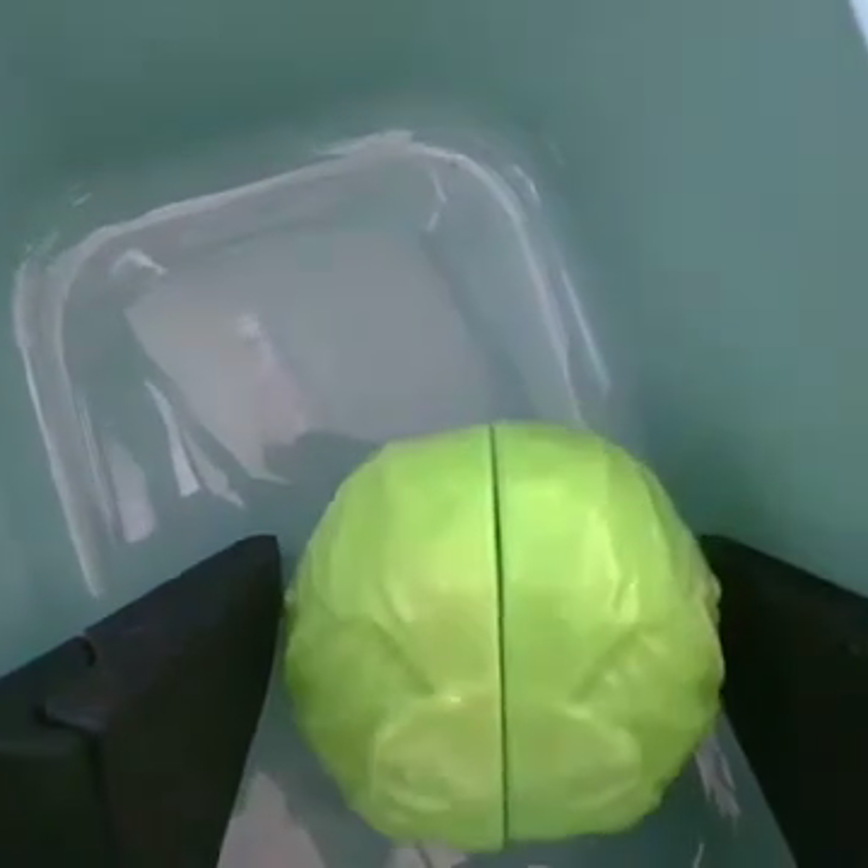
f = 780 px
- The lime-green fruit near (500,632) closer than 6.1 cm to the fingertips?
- Yes
